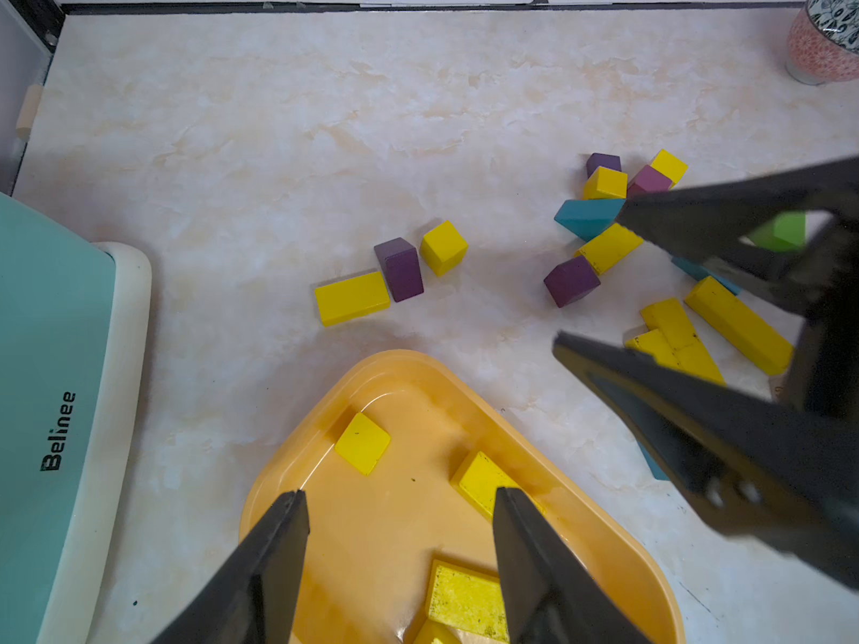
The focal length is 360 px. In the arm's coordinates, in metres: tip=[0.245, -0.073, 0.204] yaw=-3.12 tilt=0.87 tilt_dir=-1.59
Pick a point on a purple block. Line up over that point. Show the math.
Purple block: pixel (399, 256)
Where the gripper would land: (386, 485)
Offset right in the image ≈ 0.009 m
Offset up in the image ≈ 0.168 m
Image right, in the arm's axes = (cos(yaw), sin(yaw)) = (cos(-3.12), sin(-3.12)) = (-1.000, -0.022)
Image up, in the arm's axes = (-sin(yaw), cos(yaw)) = (0.022, -1.000)
Move = offset right × image right + offset up × image up = 0.009 × (-1.000, -0.022) + 0.168 × (0.022, -1.000) = (-0.005, -0.168) m
Goal = tip + move = (0.245, -0.073) + (-0.005, -0.168) = (0.240, -0.241) m
Distance to move = √((-0.005)² + (-0.168)²) = 0.168 m
Lined up already (within 0.02 m)? 0.168 ≥ 0.02, so no
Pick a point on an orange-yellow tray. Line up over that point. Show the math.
Orange-yellow tray: pixel (388, 519)
Where the gripper would land: (386, 485)
Offset right in the image ≈ 0.002 m
Offset up in the image ≈ -0.022 m
Image right, in the arm's axes = (cos(yaw), sin(yaw)) = (cos(-3.12), sin(-3.12)) = (-1.000, -0.022)
Image up, in the arm's axes = (-sin(yaw), cos(yaw)) = (0.022, -1.000)
Move = offset right × image right + offset up × image up = 0.002 × (-1.000, -0.022) + (-0.022) × (0.022, -1.000) = (-0.002, 0.022) m
Goal = tip + move = (0.245, -0.073) + (-0.002, 0.022) = (0.243, -0.051) m
Distance to move = √((-0.002)² + 0.022²) = 0.022 m
Lined up already (within 0.02 m)? 0.022 ≥ 0.02, so no
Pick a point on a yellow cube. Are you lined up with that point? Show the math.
Yellow cube: pixel (363, 444)
Where the gripper would land: (386, 485)
Offset right in the image ≈ -0.017 m
Offset up in the image ≈ 0.025 m
Image right, in the arm's axes = (cos(yaw), sin(yaw)) = (cos(-3.12), sin(-3.12)) = (-1.000, -0.022)
Image up, in the arm's axes = (-sin(yaw), cos(yaw)) = (0.022, -1.000)
Move = offset right × image right + offset up × image up = -0.017 × (-1.000, -0.022) + 0.025 × (0.022, -1.000) = (0.018, -0.025) m
Goal = tip + move = (0.245, -0.073) + (0.018, -0.025) = (0.263, -0.098) m
Distance to move = √(0.018² + (-0.025)²) = 0.031 m
Lined up (within 0.02 m)? 0.031 ≥ 0.02, so no
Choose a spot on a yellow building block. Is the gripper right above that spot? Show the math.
Yellow building block: pixel (445, 247)
Where the gripper would land: (386, 485)
Offset right in the image ≈ 0.049 m
Offset up in the image ≈ 0.178 m
Image right, in the arm's axes = (cos(yaw), sin(yaw)) = (cos(-3.12), sin(-3.12)) = (-1.000, -0.022)
Image up, in the arm's axes = (-sin(yaw), cos(yaw)) = (0.022, -1.000)
Move = offset right × image right + offset up × image up = 0.049 × (-1.000, -0.022) + 0.178 × (0.022, -1.000) = (-0.045, -0.179) m
Goal = tip + move = (0.245, -0.073) + (-0.045, -0.179) = (0.200, -0.252) m
Distance to move = √((-0.045)² + (-0.179)²) = 0.185 m
Lined up (within 0.02 m)? 0.185 ≥ 0.02, so no
